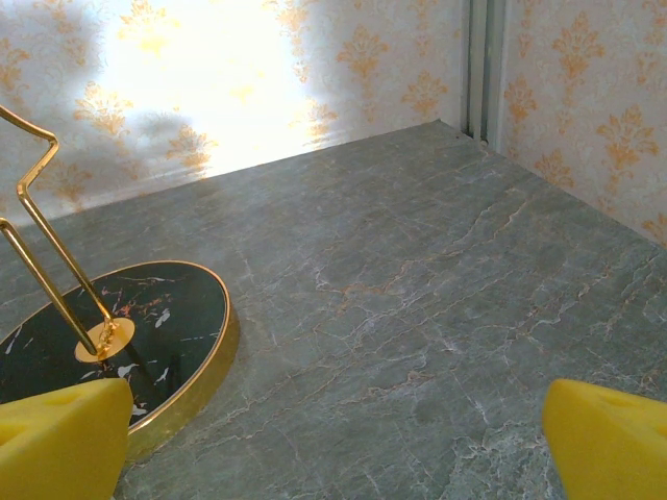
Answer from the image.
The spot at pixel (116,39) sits 39.2 centimetres from the camera.
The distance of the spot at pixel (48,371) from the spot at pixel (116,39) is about 32.1 centimetres.
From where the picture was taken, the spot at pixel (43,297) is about 32.9 centimetres away.
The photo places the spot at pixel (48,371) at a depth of 23.3 centimetres.
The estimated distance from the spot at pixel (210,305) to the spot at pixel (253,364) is 4.8 centimetres.
